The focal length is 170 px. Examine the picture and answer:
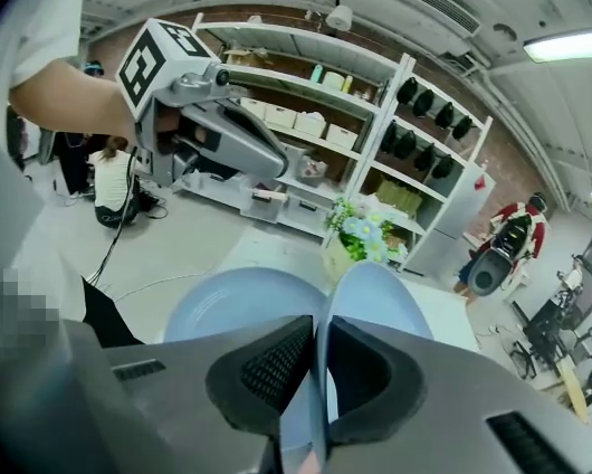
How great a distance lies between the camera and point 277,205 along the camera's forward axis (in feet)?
5.20

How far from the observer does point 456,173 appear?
1.23 metres

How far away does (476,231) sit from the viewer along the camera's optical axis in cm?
197.6

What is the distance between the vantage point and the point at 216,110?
5.33 inches

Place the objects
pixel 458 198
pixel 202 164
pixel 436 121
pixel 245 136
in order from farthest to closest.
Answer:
pixel 458 198
pixel 436 121
pixel 202 164
pixel 245 136

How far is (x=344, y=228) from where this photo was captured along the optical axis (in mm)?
303

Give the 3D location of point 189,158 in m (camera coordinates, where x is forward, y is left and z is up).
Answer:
(0.167, 0.121, 0.086)

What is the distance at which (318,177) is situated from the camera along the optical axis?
147.2 centimetres

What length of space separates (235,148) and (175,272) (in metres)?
1.45

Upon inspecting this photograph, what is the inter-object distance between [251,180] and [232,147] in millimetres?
1670

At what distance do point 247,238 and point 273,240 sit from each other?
60 millimetres

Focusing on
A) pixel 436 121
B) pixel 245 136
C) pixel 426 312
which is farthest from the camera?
pixel 436 121

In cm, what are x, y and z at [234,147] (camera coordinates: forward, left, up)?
(13.6, 5.6, 7.7)

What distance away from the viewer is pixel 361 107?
45.54 inches

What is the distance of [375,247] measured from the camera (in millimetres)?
245

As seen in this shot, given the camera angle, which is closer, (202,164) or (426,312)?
(202,164)

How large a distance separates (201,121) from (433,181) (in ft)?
7.62

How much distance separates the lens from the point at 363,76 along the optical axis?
1.30 m

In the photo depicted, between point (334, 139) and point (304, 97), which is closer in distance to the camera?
point (334, 139)

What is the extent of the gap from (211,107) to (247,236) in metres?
0.29

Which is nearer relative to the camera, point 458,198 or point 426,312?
point 426,312

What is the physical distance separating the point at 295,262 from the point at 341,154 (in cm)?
189.4

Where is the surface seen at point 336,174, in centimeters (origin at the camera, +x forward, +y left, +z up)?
(200.9, -50.1, 78.2)
